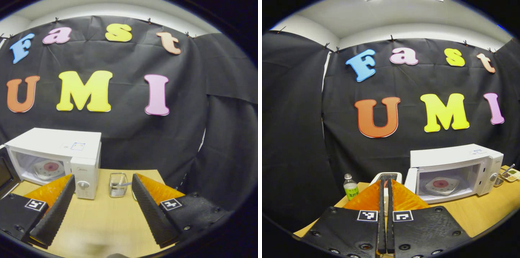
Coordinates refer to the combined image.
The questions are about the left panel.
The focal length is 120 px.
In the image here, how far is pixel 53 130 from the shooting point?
553 mm

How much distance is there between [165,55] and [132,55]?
253mm

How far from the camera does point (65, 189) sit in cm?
9.0

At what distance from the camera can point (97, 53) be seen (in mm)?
596

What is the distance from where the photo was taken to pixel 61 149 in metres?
0.361

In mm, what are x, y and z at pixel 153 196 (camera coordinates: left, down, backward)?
(-28, 72, -91)

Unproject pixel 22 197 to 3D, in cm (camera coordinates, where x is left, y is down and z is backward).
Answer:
(7.9, 6.5, -4.4)

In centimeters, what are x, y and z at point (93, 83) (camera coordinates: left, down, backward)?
(21.0, -33.3, -64.3)

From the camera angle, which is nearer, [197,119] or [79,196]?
[79,196]

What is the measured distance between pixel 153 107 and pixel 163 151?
0.367m

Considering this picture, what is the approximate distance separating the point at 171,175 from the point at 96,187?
744 millimetres

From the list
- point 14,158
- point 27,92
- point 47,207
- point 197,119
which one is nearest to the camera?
point 47,207

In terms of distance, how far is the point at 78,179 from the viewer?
333mm

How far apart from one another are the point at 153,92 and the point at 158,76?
0.452 feet

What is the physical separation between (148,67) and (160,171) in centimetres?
89.8

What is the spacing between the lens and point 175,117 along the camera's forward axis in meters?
0.774

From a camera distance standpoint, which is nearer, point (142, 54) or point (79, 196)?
point (79, 196)

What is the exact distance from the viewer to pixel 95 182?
0.387 meters

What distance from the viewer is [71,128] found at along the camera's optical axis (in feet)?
2.218

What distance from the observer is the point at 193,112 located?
777mm

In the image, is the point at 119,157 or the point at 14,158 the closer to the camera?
the point at 14,158

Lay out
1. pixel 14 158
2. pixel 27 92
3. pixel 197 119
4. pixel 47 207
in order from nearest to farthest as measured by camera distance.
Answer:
1. pixel 47 207
2. pixel 14 158
3. pixel 27 92
4. pixel 197 119

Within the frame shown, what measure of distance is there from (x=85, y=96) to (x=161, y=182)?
2.443ft
